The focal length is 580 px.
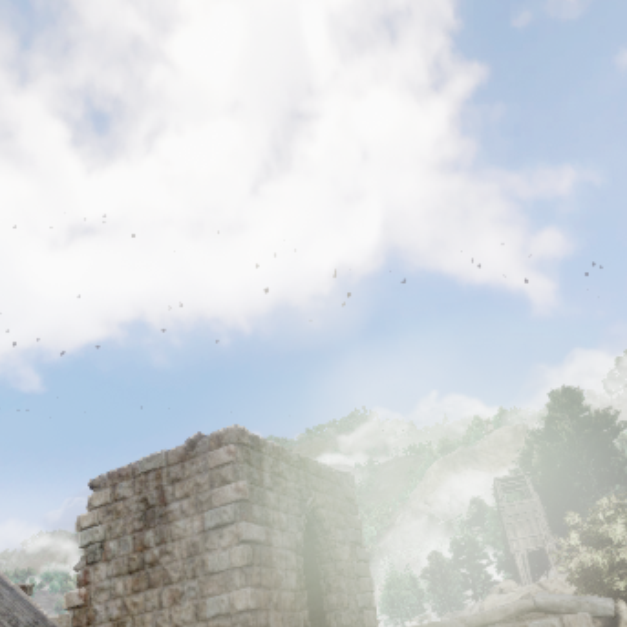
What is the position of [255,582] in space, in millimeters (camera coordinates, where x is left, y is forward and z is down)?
(1106, 11189, 5345)

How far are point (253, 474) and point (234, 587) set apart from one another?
2344 mm

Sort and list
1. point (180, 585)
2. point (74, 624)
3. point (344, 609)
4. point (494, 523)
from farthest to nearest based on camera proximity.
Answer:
point (494, 523), point (344, 609), point (74, 624), point (180, 585)

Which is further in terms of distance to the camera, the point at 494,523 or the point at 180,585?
the point at 494,523

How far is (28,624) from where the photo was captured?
3.18 meters

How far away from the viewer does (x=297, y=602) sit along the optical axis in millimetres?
12180

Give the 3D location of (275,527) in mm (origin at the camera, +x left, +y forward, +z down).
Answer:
(797, 12553, 4781)

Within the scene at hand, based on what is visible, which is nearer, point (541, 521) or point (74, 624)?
point (74, 624)

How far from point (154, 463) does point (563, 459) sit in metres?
43.0

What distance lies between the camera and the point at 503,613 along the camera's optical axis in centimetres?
959

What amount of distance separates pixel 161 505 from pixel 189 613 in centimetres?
239

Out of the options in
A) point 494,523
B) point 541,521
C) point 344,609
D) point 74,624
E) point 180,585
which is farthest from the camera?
point 494,523

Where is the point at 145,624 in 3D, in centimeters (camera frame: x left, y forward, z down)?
(338, 1173, 642)

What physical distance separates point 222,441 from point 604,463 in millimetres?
45557

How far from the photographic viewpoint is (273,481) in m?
13.2

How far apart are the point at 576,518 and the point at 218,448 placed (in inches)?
958

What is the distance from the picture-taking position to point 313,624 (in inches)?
614

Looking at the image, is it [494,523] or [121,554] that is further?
[494,523]

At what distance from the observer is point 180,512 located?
41.0 ft

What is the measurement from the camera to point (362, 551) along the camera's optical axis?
15825 millimetres

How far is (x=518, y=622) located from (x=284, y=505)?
5660 mm

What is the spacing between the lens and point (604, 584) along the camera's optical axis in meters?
27.1

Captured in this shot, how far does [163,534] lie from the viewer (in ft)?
40.9
